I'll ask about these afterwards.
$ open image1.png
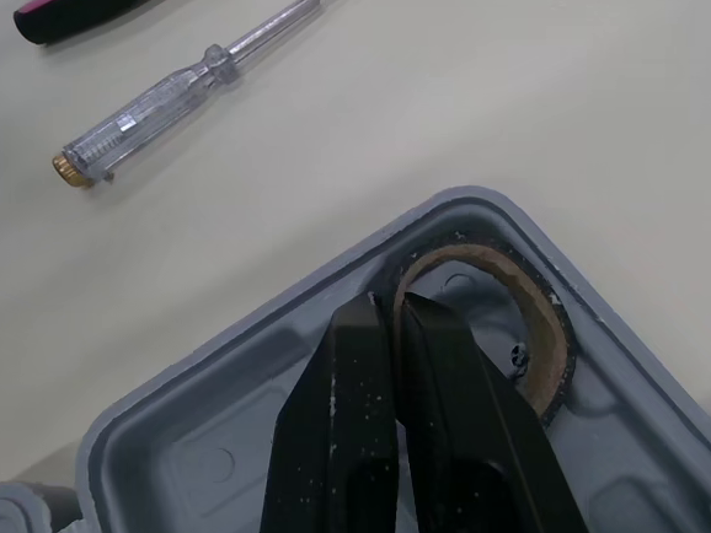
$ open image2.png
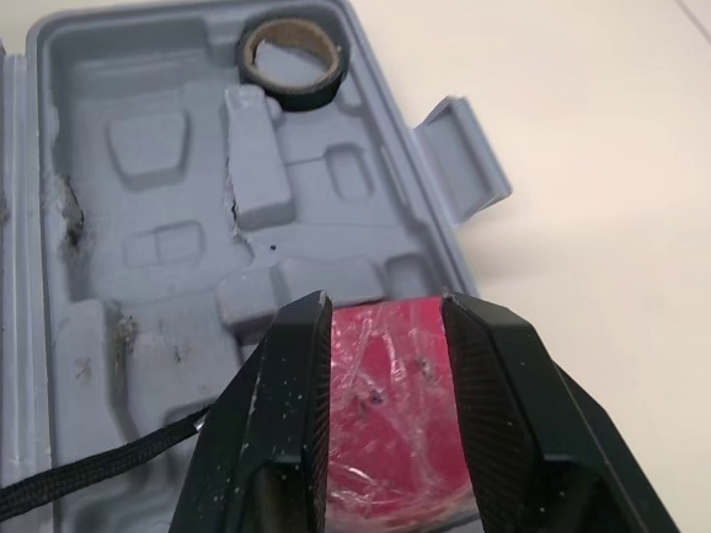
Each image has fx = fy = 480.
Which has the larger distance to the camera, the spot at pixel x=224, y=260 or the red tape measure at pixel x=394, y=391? the spot at pixel x=224, y=260
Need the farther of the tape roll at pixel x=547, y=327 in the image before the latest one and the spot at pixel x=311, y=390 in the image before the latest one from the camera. the tape roll at pixel x=547, y=327 in the image before the latest one
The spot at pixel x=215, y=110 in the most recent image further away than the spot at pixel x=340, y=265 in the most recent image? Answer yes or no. yes
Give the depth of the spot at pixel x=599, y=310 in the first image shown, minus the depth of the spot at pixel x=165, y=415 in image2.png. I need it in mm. -29 millimeters
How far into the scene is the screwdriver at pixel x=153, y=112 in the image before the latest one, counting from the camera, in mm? ~165 millimeters
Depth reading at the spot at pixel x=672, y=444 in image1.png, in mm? ~91 millimeters
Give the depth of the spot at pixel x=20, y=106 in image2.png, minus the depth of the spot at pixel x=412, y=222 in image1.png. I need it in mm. 46 millimeters
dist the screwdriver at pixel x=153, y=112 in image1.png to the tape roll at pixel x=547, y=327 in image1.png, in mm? ~145 millimeters
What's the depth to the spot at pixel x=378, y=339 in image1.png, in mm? ~74 millimeters
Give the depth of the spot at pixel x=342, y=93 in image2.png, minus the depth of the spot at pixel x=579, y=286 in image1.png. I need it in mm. 83 millimeters
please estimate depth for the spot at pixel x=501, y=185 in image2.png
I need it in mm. ~141 millimeters
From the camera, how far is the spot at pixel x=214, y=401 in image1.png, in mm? ~117 millimeters
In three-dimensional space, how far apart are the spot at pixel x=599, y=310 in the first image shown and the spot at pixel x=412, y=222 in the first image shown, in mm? ~43 millimeters
